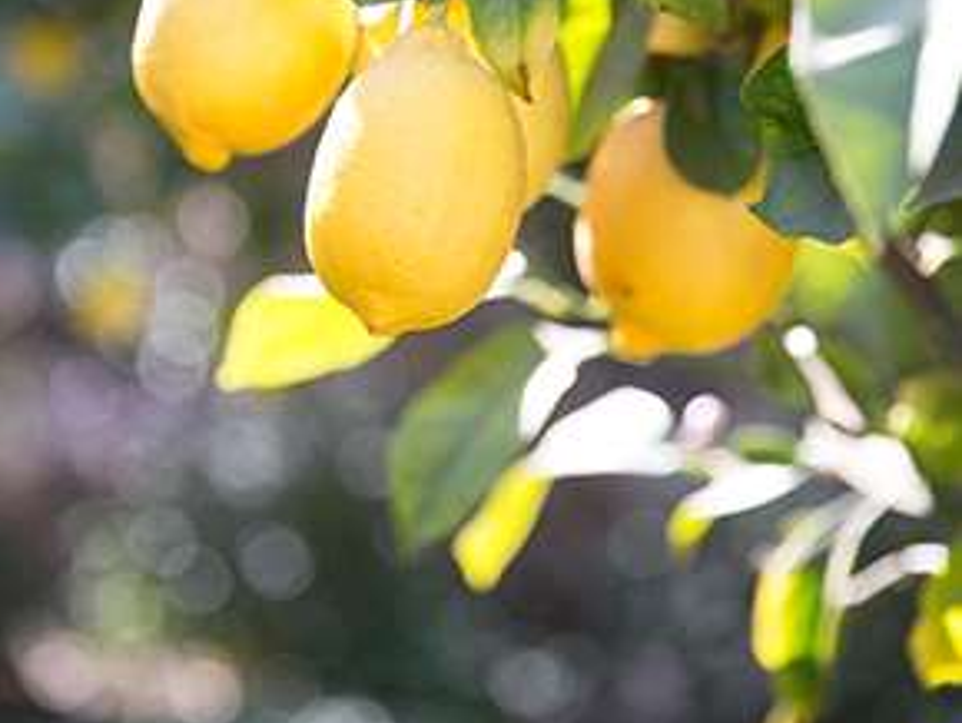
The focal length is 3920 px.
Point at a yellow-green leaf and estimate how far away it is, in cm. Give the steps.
Pixel: (293, 336)
Edge pixels: (223, 353), (386, 339)
Size in pixels = sqrt((386 - 223)**2 + (353 - 339)**2) = 164 px
Physical size ~ 5.4 cm
Distance = focal length * physical size / size in pixels = 3920 * 5.4 / 164 = 129.1 cm
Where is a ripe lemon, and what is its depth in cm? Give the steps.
Pixel: (416, 187)
Edge pixels: (389, 333), (446, 31)
Size in pixels = sqrt((446 - 389)**2 + (333 - 31)**2) = 307 px
Physical size ~ 7.5 cm
Distance = focal length * physical size / size in pixels = 3920 * 7.5 / 307 = 95.8 cm
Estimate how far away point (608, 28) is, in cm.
114.7
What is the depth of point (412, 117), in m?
0.942
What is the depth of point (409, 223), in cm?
94.8
